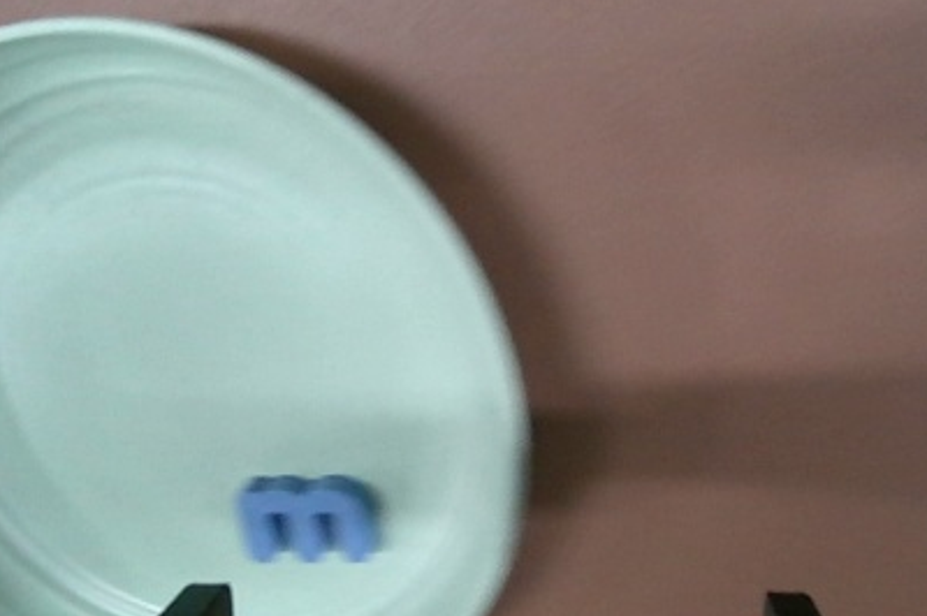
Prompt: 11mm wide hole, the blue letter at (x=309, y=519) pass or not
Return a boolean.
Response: false

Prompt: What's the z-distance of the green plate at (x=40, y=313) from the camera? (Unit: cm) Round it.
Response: 25

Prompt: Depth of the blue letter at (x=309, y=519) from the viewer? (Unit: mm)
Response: 247

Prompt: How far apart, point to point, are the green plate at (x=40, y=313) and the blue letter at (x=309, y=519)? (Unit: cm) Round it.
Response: 10

